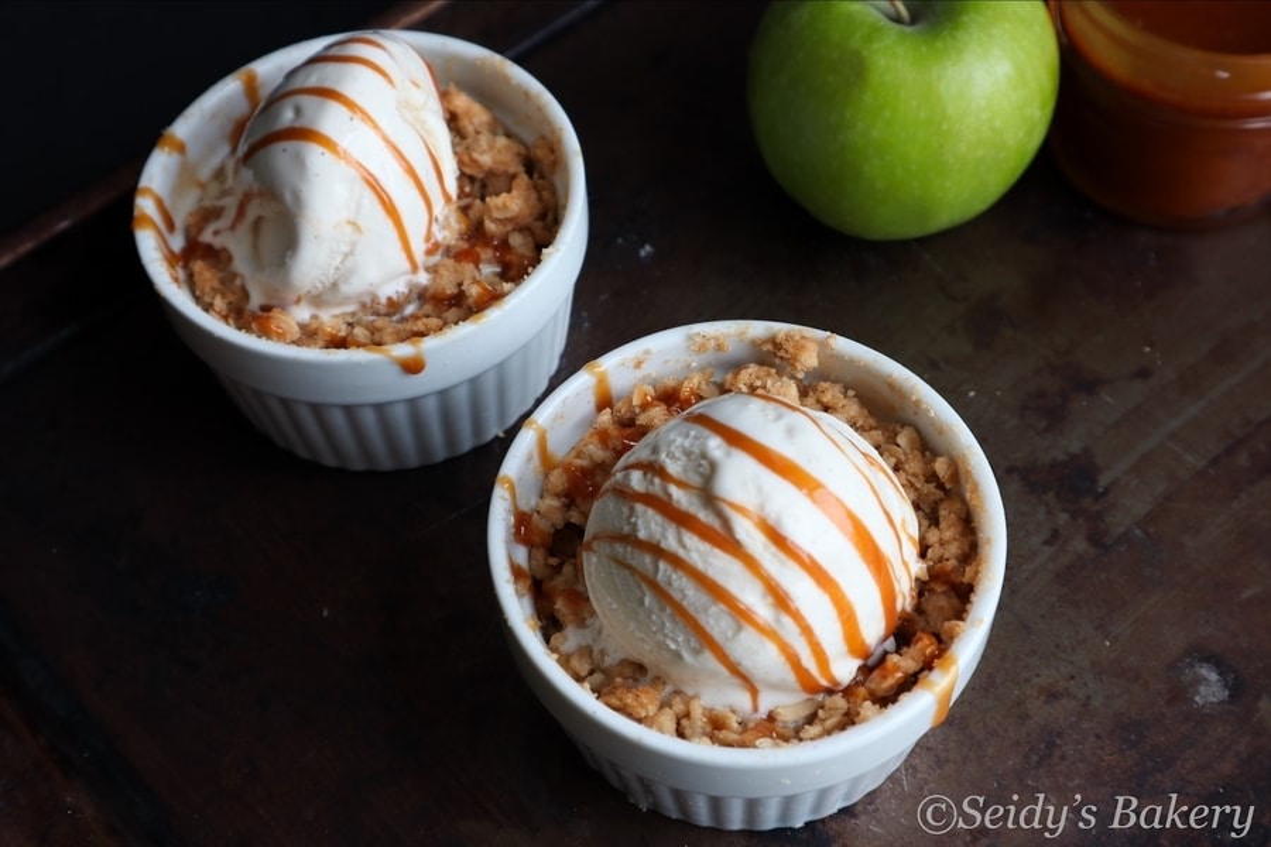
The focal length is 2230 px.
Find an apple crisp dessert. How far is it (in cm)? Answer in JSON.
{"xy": [687, 709], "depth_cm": 39.8}
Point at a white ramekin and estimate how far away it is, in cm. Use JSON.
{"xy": [703, 765], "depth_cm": 38.7}
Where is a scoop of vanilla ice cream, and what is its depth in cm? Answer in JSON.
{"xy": [752, 552], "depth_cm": 38.6}
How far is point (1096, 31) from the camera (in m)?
0.490
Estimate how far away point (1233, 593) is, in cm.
45.6
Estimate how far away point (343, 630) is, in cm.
45.9
